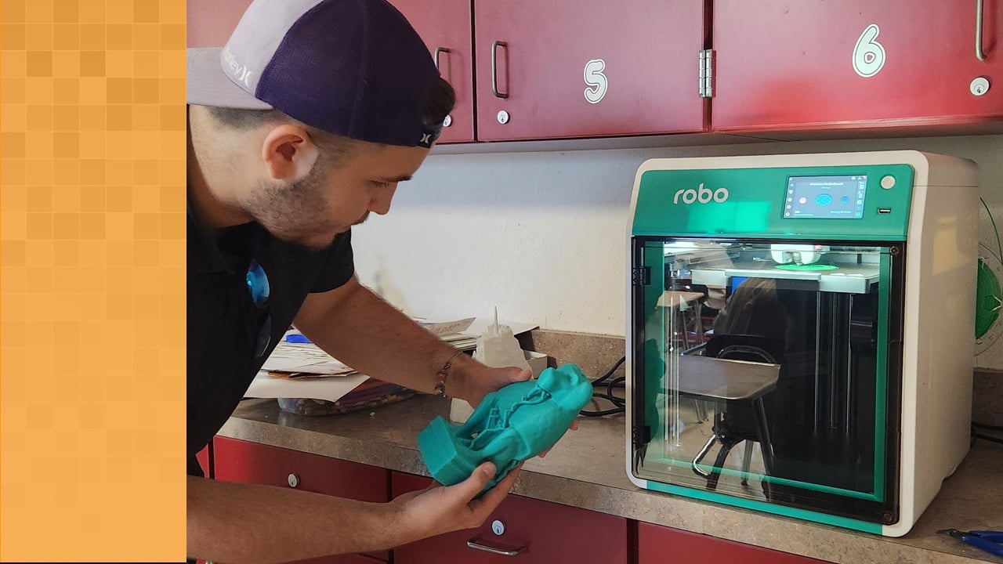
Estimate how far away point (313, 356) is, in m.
1.85
